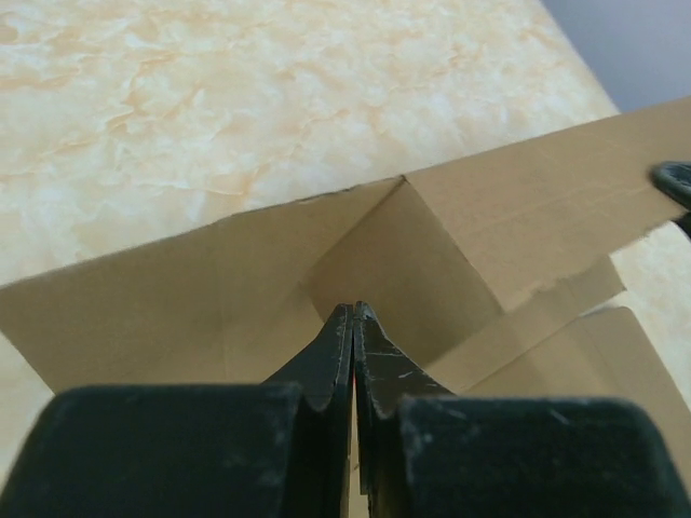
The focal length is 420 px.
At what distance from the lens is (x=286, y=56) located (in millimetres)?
378

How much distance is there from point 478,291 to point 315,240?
0.06 m

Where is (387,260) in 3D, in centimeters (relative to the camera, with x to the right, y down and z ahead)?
(1.4, 0.0, 15.9)

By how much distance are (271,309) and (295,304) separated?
11 millimetres

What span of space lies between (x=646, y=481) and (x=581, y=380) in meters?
0.39

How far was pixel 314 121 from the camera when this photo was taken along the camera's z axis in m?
0.36

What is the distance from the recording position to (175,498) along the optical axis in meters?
0.03

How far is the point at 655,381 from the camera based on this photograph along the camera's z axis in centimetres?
39.7

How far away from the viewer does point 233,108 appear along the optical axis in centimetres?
33.8

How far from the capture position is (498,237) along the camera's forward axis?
0.15 meters

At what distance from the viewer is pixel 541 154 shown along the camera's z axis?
18.1 centimetres

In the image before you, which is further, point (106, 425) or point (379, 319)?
point (379, 319)

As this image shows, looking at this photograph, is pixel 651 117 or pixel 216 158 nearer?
pixel 651 117

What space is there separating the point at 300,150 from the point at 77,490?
0.34 m

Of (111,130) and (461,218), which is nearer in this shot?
(461,218)

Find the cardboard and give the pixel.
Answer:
[518,205]

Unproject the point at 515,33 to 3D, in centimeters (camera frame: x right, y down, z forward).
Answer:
(21.2, -29.1, 53.8)

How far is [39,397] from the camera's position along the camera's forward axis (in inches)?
8.89
